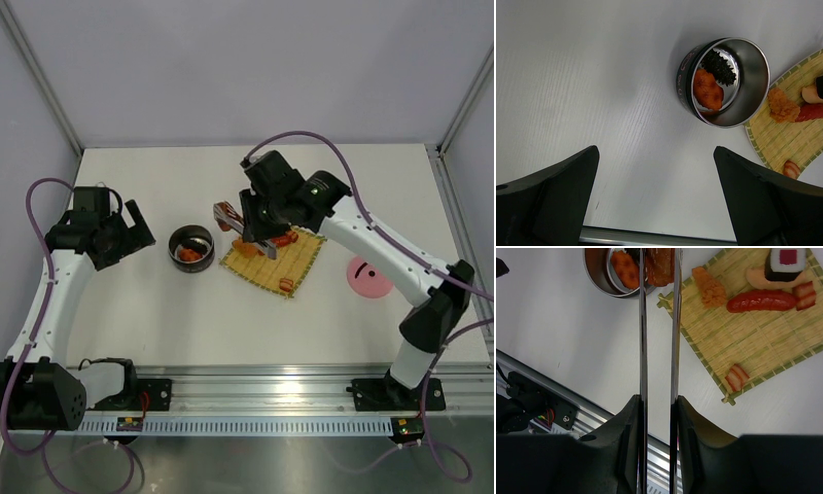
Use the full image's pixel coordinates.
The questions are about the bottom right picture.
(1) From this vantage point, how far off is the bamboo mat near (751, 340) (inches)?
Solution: 12.9 in
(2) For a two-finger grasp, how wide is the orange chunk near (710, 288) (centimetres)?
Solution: 3.5 cm
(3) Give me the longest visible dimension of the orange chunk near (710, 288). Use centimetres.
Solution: 6.4 cm
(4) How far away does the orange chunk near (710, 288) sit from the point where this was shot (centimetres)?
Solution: 29.3 cm
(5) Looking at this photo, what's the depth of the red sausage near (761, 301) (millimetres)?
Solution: 289 mm
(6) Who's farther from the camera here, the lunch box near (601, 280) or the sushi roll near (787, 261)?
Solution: The lunch box
